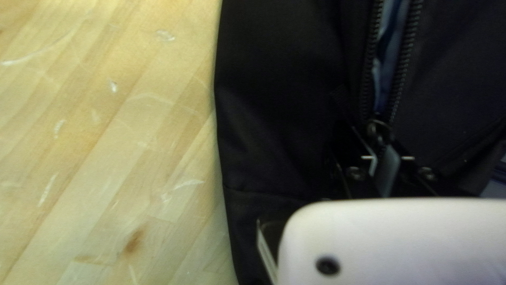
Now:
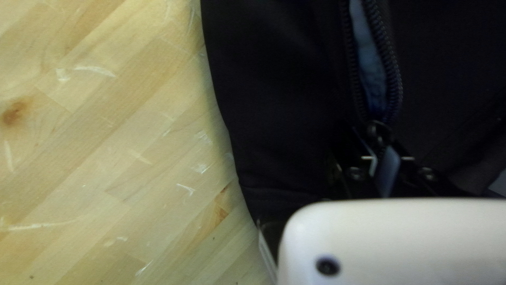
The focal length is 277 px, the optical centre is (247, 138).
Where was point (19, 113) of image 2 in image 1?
[137, 240]
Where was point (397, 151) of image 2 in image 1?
on the gripper
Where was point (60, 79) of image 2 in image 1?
[165, 203]
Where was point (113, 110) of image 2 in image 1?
[203, 208]
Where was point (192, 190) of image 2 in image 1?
hidden
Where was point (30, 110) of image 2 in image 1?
[146, 235]
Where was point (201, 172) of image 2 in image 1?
hidden
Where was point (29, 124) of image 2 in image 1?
[146, 246]
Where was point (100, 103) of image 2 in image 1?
[194, 208]
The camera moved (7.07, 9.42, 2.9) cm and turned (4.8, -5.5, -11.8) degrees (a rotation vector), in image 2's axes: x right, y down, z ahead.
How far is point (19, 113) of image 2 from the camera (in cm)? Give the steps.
In image 1: (137, 240)
Lens distortion: small
With the camera's turn undone = (137, 240) rotated by (-4.8, 5.5, 11.8) degrees = (143, 241)
Shift in y = 241 − 113 = 128 px
Pixels from centre = 241 − 138 = 103 px
Depth = (focal length × move down − pixels from centre × move ahead) / shift = (277 × 9.42 − 103 × 2.9) / 128 = (2609.34 − 298.7) / 128 = 2310.64 / 128 = 18.1 cm
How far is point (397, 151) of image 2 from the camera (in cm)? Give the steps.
In image 1: it moves with the camera, so can't triangulate
Estimated depth ≈ 14.4 cm
